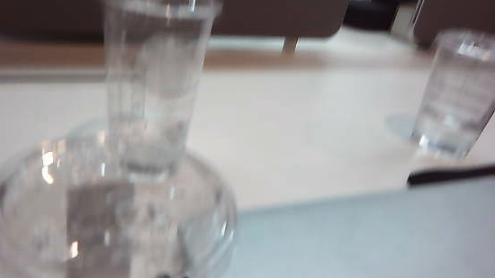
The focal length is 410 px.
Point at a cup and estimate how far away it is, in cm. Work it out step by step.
Position in the image: (457, 103)
Endpoints: (445, 153), (476, 31)
Span in the image = sqrt((476 - 445)^2 + (153 - 31)^2) = 126 px
True span: about 14.6 cm
Distance from the camera = focal length * true span / span in the image = 410 * 14.6 / 126 = 47.5 cm
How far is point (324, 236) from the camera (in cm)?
29.2
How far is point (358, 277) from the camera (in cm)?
26.1
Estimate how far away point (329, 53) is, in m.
0.843
